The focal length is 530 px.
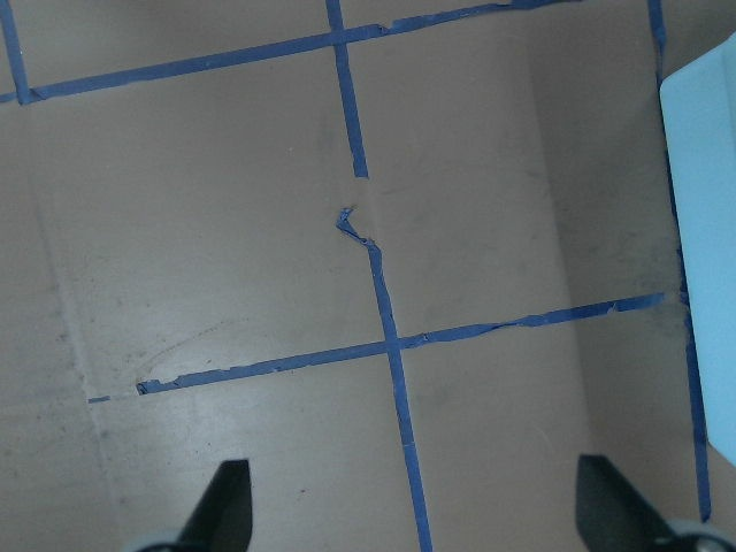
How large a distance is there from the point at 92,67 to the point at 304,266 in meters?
0.218

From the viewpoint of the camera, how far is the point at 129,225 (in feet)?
1.362

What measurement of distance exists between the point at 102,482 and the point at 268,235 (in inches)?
9.90

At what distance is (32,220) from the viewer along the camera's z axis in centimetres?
41.4

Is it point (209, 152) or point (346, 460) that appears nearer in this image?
point (209, 152)

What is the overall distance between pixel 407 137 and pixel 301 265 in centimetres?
12.9

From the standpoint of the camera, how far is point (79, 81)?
1.314 ft

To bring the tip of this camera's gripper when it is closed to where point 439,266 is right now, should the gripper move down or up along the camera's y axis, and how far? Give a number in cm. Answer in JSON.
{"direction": "up", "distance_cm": 6.5}

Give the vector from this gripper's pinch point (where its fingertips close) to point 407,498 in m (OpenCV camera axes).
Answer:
(0.017, 0.130, 0.286)

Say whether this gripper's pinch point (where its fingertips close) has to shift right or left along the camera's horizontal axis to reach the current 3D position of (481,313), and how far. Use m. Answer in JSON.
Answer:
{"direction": "right", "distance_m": 0.074}

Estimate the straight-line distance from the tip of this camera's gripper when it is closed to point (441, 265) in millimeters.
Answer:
272

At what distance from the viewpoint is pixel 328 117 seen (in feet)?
1.330

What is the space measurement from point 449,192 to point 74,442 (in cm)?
36.8

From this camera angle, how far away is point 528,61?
40.0 cm

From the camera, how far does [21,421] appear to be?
1.427 ft

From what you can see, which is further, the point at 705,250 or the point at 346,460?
the point at 346,460

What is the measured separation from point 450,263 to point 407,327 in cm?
6.1

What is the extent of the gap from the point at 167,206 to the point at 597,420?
1.269 ft

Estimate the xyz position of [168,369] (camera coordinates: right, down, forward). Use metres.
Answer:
(-0.167, 0.079, 0.430)

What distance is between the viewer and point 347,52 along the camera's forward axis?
39.9cm

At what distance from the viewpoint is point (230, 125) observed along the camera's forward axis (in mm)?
406

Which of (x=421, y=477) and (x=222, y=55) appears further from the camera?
(x=421, y=477)

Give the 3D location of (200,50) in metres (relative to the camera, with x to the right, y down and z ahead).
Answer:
(-0.131, -0.167, 0.398)

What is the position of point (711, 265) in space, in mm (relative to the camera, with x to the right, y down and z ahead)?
(240, -5, 378)

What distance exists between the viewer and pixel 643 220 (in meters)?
0.416
